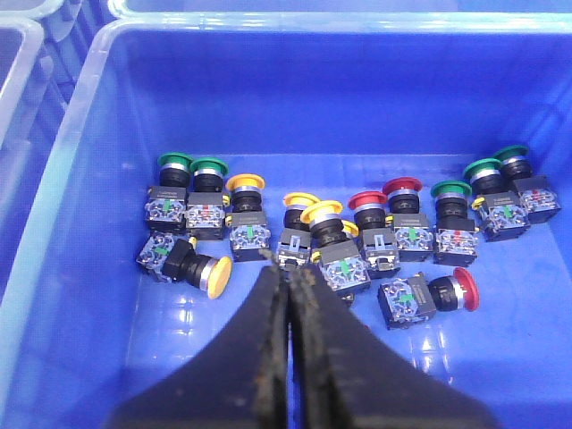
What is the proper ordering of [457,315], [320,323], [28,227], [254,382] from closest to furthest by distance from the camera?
[254,382], [320,323], [28,227], [457,315]

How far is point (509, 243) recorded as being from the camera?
43.1 centimetres

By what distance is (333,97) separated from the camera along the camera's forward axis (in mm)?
410

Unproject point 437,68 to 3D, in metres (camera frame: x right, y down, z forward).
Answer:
(0.132, -0.111, 0.386)

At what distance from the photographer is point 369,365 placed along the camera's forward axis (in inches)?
2.62

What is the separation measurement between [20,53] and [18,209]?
119 millimetres

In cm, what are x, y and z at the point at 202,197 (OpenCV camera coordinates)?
(-7.9, 0.3, 41.3)

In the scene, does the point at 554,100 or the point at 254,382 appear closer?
the point at 254,382

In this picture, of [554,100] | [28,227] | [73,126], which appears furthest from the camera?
[554,100]

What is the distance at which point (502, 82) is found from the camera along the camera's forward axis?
1.321ft

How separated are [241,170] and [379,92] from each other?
162 mm

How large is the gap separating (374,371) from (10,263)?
0.291 meters

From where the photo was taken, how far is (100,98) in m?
0.316

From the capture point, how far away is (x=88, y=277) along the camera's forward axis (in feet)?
0.956

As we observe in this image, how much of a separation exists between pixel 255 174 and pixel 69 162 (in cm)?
18.4

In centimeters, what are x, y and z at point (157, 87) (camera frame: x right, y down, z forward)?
(-11.5, -9.6, 39.1)

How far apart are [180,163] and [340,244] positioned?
180mm

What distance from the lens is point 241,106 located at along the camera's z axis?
417 mm

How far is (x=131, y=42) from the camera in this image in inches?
13.83

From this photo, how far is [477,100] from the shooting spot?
420 mm

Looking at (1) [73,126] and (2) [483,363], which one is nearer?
(1) [73,126]

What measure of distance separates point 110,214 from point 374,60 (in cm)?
24.9

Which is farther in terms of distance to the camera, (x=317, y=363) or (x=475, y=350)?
(x=475, y=350)
